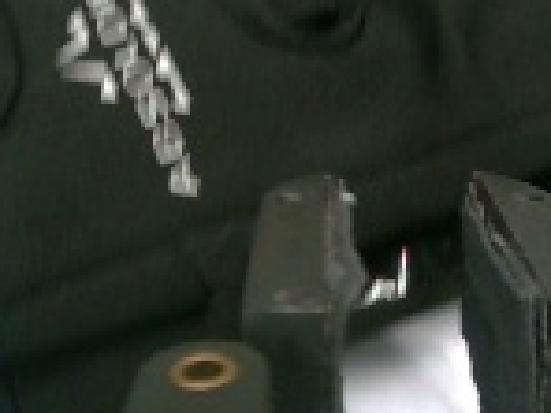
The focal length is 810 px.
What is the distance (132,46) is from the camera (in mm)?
132

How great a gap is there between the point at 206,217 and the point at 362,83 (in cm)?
3.4

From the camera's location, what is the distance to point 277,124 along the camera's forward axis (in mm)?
127

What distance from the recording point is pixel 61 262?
12.1cm

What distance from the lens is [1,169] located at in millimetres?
126

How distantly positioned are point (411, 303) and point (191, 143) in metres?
0.04

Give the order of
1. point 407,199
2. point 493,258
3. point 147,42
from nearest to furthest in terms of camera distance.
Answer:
point 493,258 → point 407,199 → point 147,42

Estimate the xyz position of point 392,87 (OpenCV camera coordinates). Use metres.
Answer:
(0.019, -0.019, 0.129)

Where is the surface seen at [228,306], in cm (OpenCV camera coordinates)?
(-0.6, 1.2, 10.1)

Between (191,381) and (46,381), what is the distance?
60mm

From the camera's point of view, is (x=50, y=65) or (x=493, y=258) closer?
(x=493, y=258)

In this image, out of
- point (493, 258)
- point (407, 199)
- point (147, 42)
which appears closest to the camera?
point (493, 258)

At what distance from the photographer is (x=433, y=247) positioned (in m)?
0.11

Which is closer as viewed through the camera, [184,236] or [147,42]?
[184,236]

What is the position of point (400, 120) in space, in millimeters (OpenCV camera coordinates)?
(20, -13, 125)

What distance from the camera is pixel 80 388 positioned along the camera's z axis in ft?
0.37

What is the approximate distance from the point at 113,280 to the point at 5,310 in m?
0.02

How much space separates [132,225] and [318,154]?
30mm

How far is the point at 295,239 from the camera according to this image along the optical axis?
0.275 ft

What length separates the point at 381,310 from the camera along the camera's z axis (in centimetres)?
12.7

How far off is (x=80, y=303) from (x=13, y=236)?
14 mm

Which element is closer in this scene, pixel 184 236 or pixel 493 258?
pixel 493 258

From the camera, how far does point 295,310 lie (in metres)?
0.07
